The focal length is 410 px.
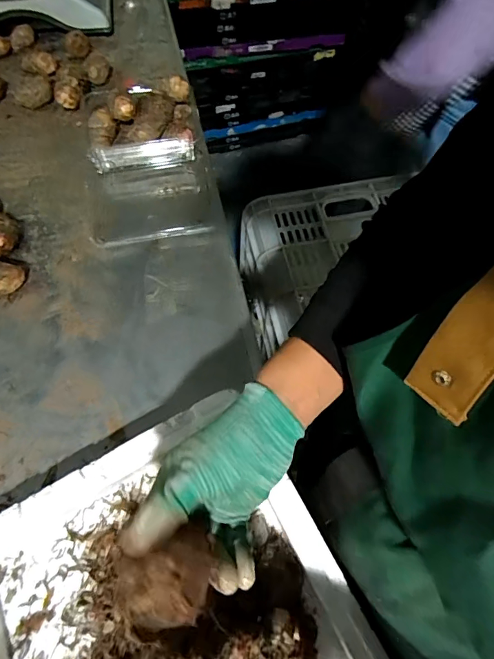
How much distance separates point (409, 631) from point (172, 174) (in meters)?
0.55

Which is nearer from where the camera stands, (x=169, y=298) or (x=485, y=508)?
(x=485, y=508)

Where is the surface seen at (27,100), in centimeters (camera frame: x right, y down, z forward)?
(-35.6, -37.2, 61.3)

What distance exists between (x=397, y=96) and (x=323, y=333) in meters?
0.41

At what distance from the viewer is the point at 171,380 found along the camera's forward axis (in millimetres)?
484

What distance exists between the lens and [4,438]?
460mm

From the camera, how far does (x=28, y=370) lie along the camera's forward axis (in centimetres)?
48.5

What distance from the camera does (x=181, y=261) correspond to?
1.769 feet

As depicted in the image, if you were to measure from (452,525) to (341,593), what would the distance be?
0.19 m

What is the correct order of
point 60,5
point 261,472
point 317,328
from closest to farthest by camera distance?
point 261,472, point 317,328, point 60,5

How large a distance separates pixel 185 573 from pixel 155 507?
0.130 ft

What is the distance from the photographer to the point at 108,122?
0.54 meters

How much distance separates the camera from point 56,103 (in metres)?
0.63

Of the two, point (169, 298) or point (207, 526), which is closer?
point (207, 526)

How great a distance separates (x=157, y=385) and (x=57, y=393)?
0.11 metres

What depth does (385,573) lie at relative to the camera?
1.093 ft

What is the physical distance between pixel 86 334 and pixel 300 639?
36.3 cm

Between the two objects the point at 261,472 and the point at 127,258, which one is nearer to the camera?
the point at 261,472

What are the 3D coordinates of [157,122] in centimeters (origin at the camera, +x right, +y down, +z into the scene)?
(-12.6, -29.2, 53.8)

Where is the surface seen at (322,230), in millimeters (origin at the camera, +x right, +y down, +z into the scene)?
(149, -201, 801)

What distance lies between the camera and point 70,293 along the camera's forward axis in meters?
0.52

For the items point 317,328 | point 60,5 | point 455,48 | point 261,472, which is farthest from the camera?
point 60,5

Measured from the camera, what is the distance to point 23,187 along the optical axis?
0.58 m
